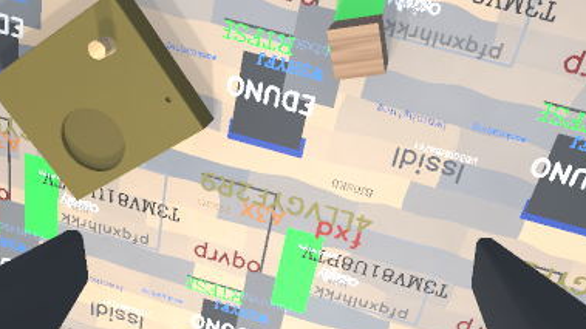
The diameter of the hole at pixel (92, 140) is 5 cm.
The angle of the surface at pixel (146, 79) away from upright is 90 deg.
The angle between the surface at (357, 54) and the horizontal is 0 deg.
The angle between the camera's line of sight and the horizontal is 63 deg.
